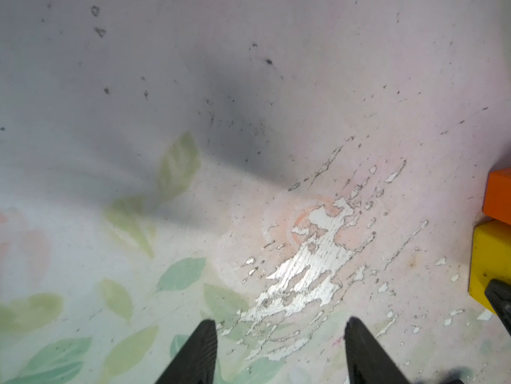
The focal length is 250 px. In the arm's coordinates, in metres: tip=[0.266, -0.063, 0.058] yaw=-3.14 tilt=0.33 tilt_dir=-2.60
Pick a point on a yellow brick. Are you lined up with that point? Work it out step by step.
Yellow brick: pixel (509, 251)
Where the gripper would land: (258, 248)
Gap right in the image ≈ 0.158 m
Gap up in the image ≈ -0.014 m
Image right, in the arm's axes = (cos(yaw), sin(yaw)) = (cos(-3.14), sin(-3.14)) = (-1.000, -0.002)
Image up, in the arm's axes = (-sin(yaw), cos(yaw)) = (0.002, -1.000)
Move = gap right × image right + gap up × image up = 0.158 × (-1.000, -0.002) + (-0.014) × (0.002, -1.000) = (-0.158, 0.014) m
Target = tip + move = (0.266, -0.063) + (-0.158, 0.014) = (0.108, -0.049) m
Distance to move = √((-0.158)² + 0.014²) = 0.159 m
Lined up (within 0.02 m)? 0.159 ≥ 0.02, so no
